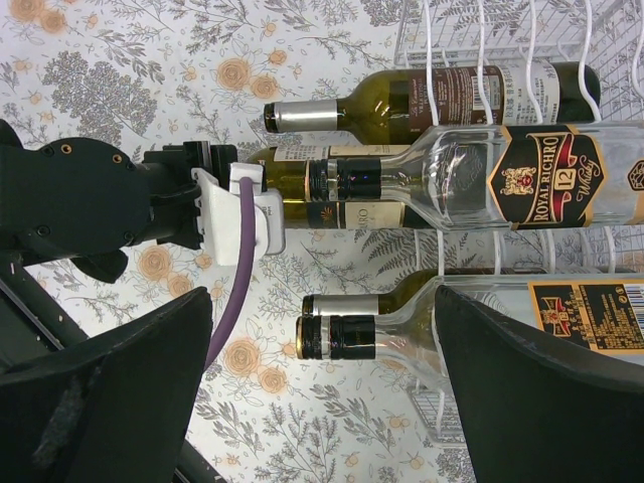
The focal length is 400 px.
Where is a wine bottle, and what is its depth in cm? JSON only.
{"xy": [559, 175], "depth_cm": 22.9}
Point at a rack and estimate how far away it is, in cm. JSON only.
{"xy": [477, 34], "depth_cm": 44.9}
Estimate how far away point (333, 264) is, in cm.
43.8
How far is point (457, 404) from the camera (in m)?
0.125
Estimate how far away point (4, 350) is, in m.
0.452
